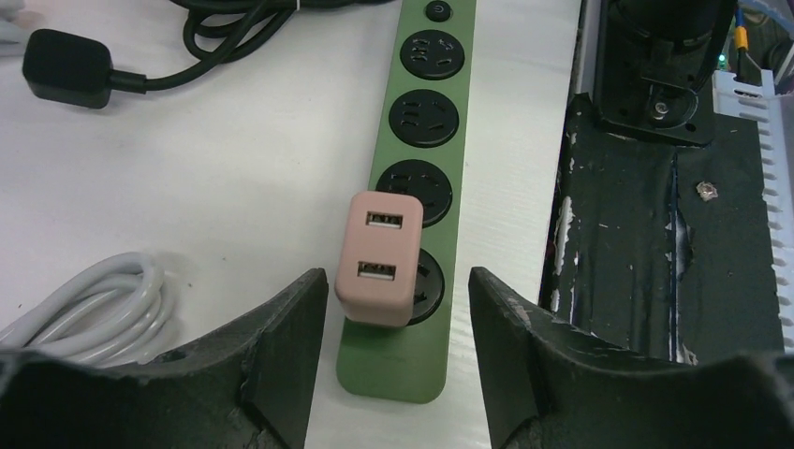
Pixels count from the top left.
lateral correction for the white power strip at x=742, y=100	Right.
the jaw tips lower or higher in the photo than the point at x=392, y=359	Higher.
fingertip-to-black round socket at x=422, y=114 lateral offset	Right by 0.013 m.
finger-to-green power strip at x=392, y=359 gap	0.039 m.
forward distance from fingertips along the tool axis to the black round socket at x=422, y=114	0.098 m.
